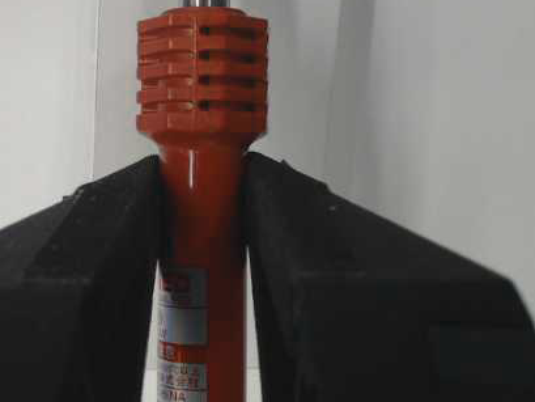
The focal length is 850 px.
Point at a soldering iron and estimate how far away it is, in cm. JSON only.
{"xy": [199, 252], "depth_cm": 15.0}
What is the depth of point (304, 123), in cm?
21.7
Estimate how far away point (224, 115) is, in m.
0.146
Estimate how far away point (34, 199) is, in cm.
22.7
